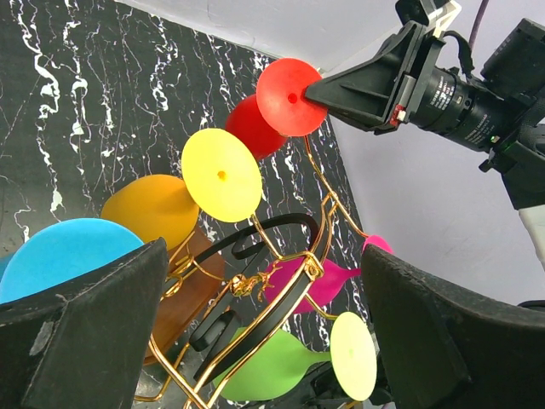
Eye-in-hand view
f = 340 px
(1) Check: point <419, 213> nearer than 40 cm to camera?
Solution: no
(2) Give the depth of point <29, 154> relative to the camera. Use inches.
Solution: 16.2 in or so.
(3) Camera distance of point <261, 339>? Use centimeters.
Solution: It's 23.1 cm away.
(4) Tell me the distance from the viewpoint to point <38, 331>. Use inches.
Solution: Roughly 2.6 in.
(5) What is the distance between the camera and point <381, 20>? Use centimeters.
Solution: Roughly 85.7 cm from the viewpoint.
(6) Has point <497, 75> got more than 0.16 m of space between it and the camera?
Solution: yes
